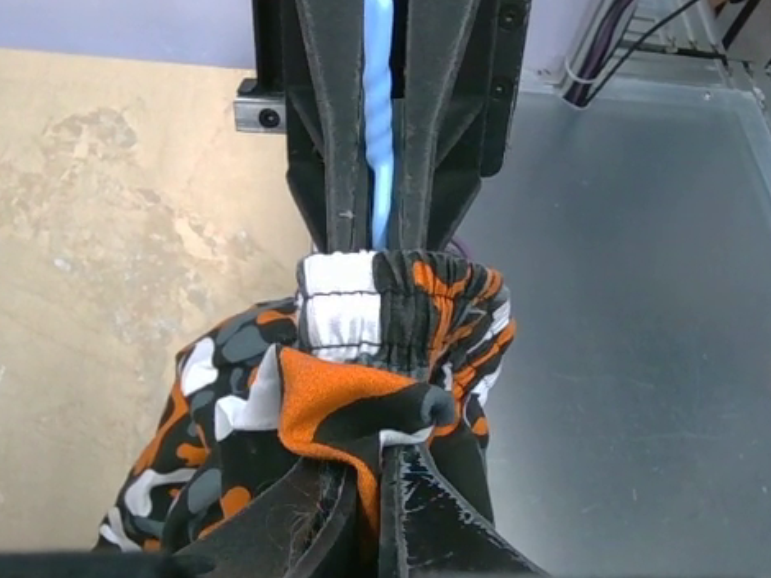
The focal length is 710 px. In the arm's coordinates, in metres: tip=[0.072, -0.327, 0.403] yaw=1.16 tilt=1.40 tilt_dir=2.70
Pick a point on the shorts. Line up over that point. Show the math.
Shorts: pixel (355, 388)
Spot straight below the gripper: (375, 431)
Offset right in the picture ≈ -0.008 m
Offset up in the picture ≈ -0.005 m, ignoring height (the point only appears above the landing spot because of the viewpoint)
Picture right, in the arm's axes = (cos(yaw), sin(yaw)) = (cos(1.16), sin(1.16)) = (0.399, 0.917)
Picture up, in the arm's axes = (-sin(yaw), cos(yaw)) = (-0.917, 0.399)
Move = offset right × picture right + offset up × picture up = -0.008 × (0.399, 0.917) + (-0.005) × (-0.917, 0.399) = (0.001, -0.009) m
Target = tip + move = (0.072, -0.327) + (0.001, -0.009) = (0.073, -0.336) m
Length of the move = √(0.001² + (-0.009)²) = 0.009 m
Lined up to begin with (within 0.02 m)? 0.009 < 0.02, so yes
